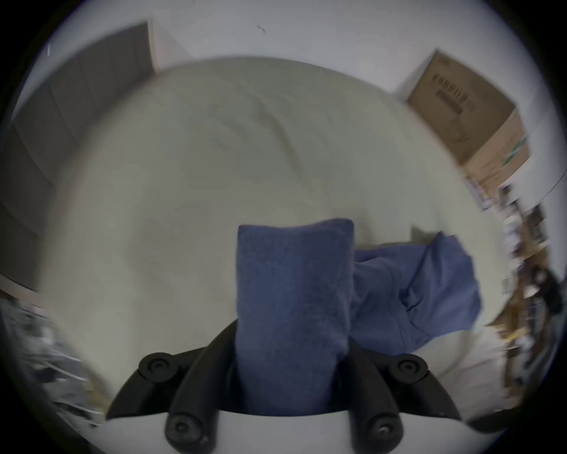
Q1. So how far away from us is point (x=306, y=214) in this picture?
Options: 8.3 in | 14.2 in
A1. 8.3 in

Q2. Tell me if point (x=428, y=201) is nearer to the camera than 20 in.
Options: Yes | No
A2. Yes

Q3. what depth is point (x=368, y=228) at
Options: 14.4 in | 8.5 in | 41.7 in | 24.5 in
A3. 8.5 in

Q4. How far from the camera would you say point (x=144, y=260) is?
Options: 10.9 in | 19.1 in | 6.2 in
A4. 6.2 in

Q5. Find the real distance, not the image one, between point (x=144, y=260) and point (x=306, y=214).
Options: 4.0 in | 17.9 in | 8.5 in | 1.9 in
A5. 8.5 in

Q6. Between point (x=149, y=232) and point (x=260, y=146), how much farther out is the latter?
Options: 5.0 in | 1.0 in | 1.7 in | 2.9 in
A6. 2.9 in

